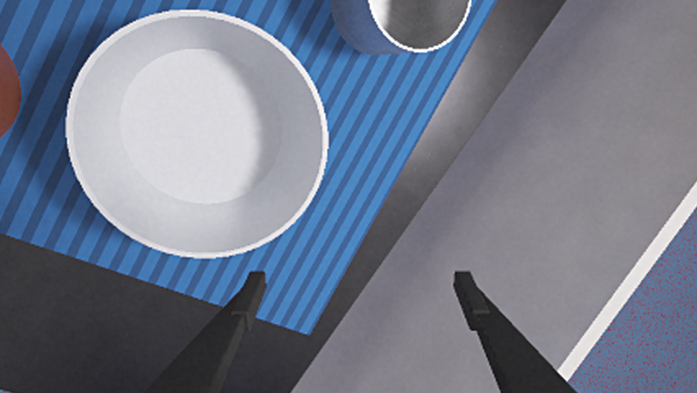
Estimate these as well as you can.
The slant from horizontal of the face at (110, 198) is 86°.
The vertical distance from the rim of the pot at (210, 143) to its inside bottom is 82mm.
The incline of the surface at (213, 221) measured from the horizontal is 74°.
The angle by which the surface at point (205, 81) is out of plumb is 90°.
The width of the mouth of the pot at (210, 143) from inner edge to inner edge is 163mm.
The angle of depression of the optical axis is 66°.
